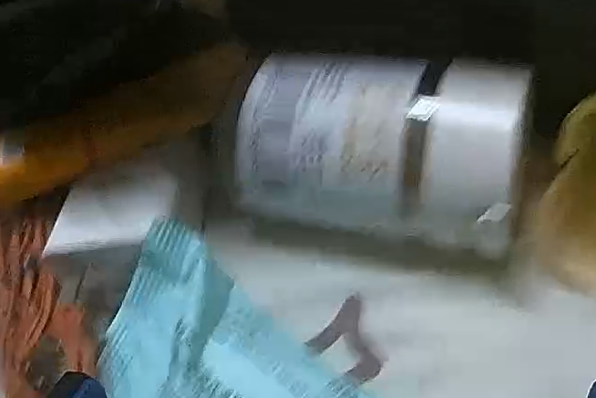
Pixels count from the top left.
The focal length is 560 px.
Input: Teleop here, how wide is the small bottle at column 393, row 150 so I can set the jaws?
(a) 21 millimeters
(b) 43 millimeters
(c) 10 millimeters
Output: b
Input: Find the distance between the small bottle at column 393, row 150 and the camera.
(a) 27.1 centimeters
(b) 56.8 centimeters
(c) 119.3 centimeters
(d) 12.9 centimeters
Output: d
